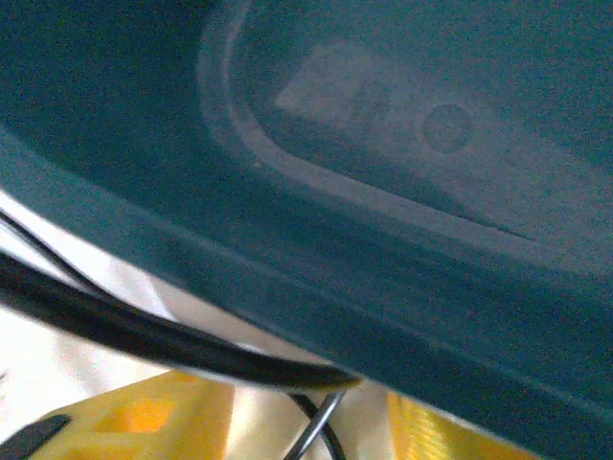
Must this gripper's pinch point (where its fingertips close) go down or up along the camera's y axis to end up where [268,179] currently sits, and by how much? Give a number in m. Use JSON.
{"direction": "up", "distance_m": 0.049}

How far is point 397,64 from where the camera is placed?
94mm

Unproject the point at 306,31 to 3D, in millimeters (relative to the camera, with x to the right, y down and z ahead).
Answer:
(0, -54, 99)

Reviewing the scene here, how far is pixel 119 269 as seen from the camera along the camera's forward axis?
0.111m

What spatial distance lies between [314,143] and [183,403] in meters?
0.067

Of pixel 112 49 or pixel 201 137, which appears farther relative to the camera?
pixel 201 137

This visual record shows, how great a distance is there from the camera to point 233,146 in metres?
0.098

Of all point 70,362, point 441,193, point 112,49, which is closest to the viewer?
point 112,49

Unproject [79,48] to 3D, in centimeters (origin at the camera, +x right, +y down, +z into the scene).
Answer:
(-3.8, -3.1, 6.3)

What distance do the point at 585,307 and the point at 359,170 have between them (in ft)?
0.193

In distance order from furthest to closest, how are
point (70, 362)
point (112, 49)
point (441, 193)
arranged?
point (70, 362) > point (441, 193) > point (112, 49)

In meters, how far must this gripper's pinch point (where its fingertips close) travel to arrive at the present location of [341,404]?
0.012

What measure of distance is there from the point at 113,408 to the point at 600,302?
10.2 cm

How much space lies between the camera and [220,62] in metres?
0.101

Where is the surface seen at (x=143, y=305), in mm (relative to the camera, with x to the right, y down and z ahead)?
(-47, 21, 109)

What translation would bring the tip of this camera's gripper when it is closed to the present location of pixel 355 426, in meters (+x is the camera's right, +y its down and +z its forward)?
(0.012, 0.014, 0.002)

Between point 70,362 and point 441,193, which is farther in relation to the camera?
point 70,362

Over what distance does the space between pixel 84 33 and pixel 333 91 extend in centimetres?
5.6

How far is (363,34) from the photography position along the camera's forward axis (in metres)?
0.097

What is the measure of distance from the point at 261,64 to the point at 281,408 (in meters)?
0.092

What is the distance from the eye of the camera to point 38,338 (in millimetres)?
116

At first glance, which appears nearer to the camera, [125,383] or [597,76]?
[597,76]

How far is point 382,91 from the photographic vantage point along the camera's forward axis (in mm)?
95

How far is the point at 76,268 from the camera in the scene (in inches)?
4.49

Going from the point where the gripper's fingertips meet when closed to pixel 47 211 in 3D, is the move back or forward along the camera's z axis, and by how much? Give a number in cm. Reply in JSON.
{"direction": "back", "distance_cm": 5.6}

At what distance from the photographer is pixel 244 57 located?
10.1cm
